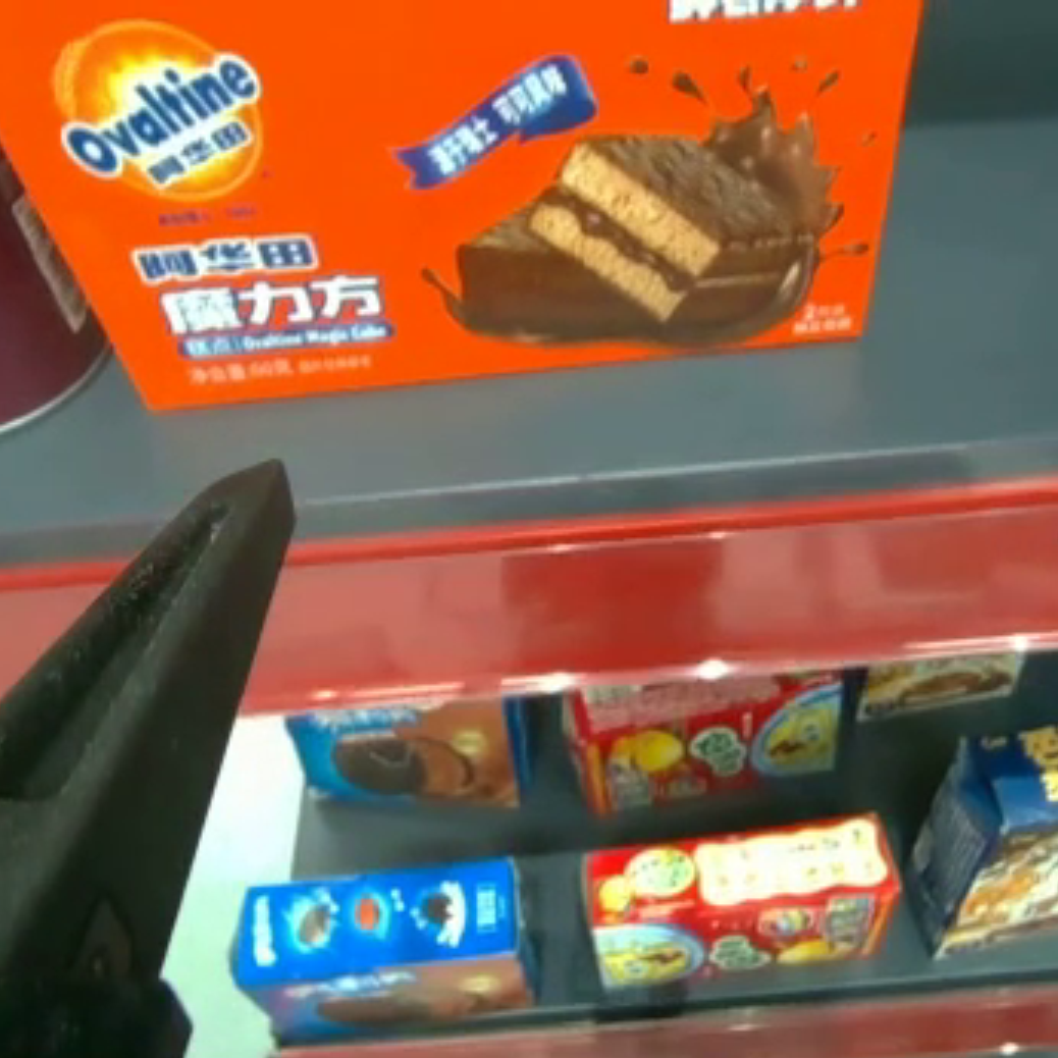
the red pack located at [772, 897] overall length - 5.6 in
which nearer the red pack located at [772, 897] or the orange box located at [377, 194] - The orange box
